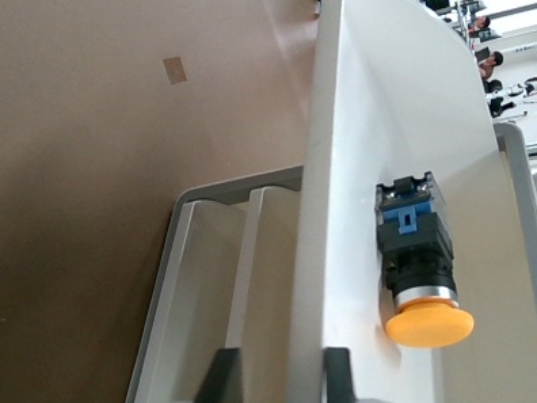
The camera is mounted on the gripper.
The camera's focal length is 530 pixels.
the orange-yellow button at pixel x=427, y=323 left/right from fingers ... Right by 6.1 centimeters
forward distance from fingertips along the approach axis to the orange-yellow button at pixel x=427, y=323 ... 7.3 centimeters
